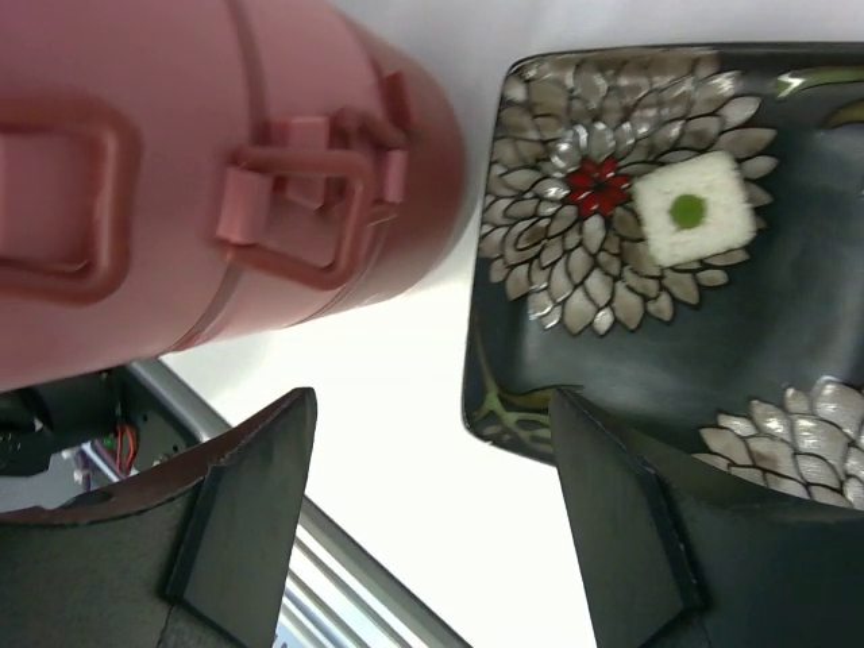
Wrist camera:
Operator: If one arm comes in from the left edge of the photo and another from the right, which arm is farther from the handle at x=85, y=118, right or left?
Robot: Right.
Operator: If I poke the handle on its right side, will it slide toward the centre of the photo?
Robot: No.
